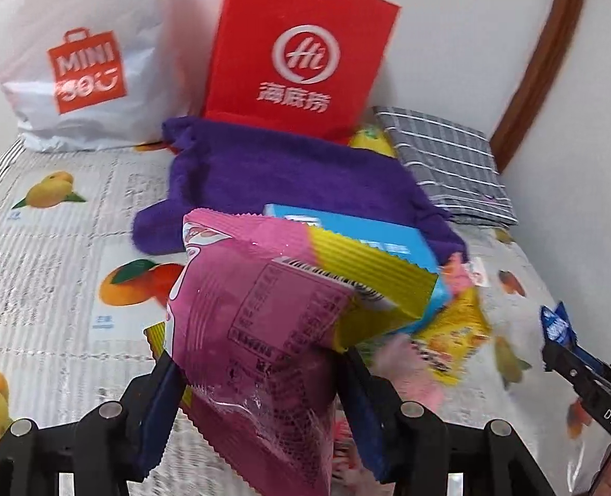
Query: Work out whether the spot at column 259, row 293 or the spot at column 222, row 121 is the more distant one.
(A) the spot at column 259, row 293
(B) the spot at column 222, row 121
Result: B
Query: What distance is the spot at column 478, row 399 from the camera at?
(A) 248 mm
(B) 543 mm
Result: A
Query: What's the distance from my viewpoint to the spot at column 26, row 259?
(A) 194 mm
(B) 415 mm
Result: A
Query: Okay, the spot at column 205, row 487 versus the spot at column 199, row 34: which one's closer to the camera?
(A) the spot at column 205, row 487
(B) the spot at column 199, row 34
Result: A
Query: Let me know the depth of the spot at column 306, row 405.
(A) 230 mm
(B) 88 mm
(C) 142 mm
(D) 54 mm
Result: B
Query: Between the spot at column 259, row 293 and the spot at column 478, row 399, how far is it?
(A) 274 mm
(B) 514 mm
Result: A
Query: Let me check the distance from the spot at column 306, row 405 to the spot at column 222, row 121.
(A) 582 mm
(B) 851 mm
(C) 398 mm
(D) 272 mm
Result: C
